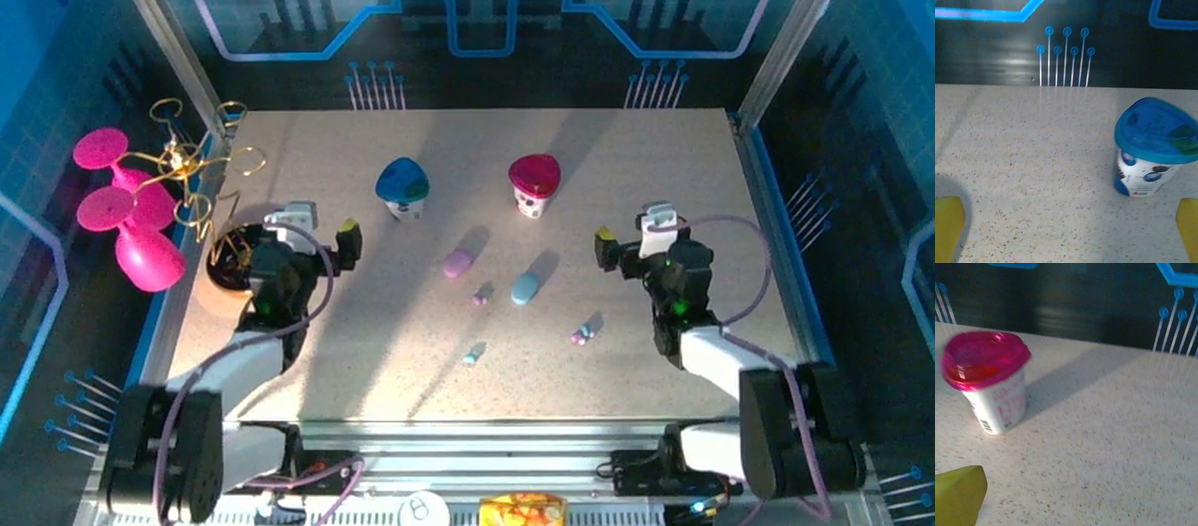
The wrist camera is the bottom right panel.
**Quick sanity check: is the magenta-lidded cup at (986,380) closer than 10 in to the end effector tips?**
yes

